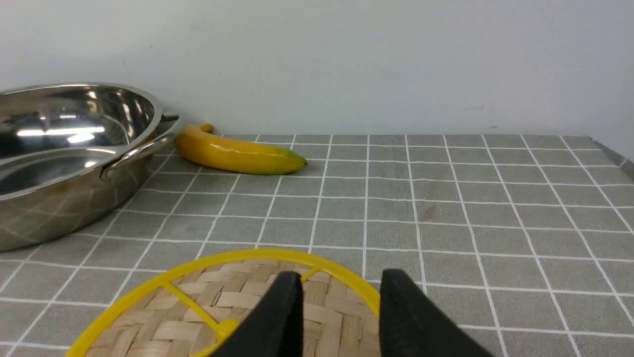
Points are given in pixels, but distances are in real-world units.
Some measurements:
distance from pixel (x=321, y=269) to pixel (x=78, y=288) is roughly 19 cm
distance from pixel (x=80, y=297) to pixel (x=323, y=161) is roughly 27 cm
distance from pixel (x=66, y=127) to pixel (x=272, y=249) is roughly 35 cm
From the lens, pixel (x=315, y=148) is about 54 cm away.
The distance between the camera and pixel (x=80, y=297) comes out to 35 cm.
Of pixel (x=272, y=249) and pixel (x=323, y=161), the one sitting further away is pixel (x=323, y=161).
